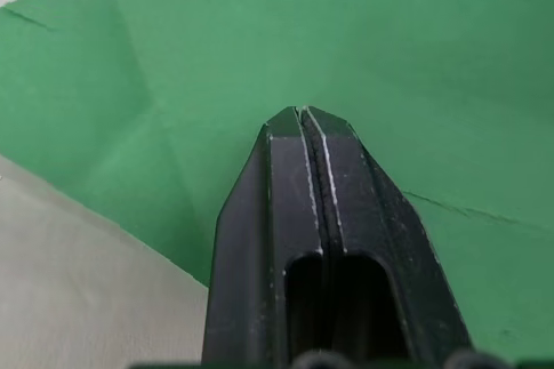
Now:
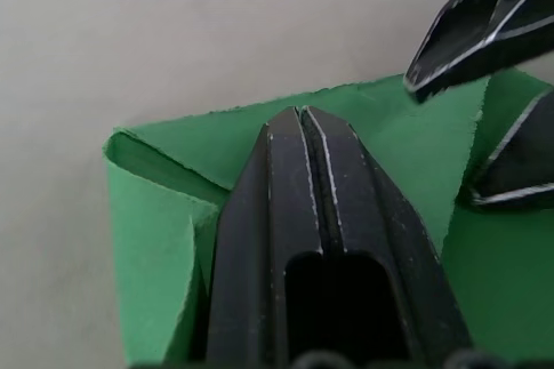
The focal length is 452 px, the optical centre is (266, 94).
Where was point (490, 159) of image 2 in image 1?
moved
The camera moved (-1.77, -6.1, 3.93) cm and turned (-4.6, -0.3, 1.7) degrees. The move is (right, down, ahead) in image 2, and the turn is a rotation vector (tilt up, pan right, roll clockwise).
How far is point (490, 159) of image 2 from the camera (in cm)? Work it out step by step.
Match in image 1: it moved, so can't triangulate
Depth by eye ≈ 9.4 cm
